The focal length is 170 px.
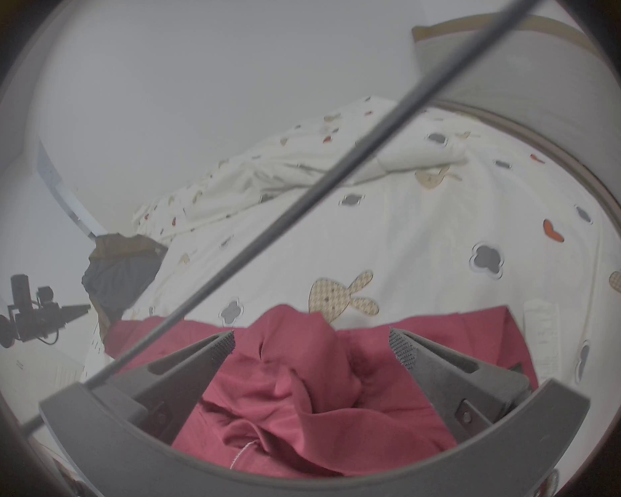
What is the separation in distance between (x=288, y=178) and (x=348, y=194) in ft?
0.507

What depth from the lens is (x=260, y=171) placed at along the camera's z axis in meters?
0.406

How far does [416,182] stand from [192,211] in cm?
68.3

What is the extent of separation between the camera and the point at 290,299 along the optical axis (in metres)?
0.216

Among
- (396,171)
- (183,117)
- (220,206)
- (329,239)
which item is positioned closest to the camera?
(329,239)

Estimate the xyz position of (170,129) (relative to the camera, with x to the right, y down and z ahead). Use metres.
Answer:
(-0.787, -0.667, 0.685)

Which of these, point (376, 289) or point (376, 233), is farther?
point (376, 233)

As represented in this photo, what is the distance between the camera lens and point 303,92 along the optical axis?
0.642m

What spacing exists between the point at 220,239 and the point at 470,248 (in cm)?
47.5

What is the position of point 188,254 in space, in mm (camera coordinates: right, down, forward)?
(-347, 16, 433)

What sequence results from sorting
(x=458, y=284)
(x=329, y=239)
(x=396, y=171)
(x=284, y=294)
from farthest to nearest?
(x=396, y=171), (x=329, y=239), (x=284, y=294), (x=458, y=284)

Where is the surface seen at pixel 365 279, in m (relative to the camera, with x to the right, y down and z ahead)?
(0.063, 0.035, 0.194)

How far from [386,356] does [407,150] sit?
32.2 centimetres

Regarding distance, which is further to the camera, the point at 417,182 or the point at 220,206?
the point at 220,206

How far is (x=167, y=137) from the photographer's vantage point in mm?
711

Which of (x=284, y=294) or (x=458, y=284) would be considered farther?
(x=284, y=294)

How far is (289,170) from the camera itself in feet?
1.232

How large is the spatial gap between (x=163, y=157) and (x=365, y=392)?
1.355m

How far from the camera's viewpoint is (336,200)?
1.042 ft

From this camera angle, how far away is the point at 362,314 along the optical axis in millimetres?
169

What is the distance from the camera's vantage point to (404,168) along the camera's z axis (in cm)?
28.7

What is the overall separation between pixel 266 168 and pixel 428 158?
0.356 meters

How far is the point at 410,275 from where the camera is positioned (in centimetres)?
17.3
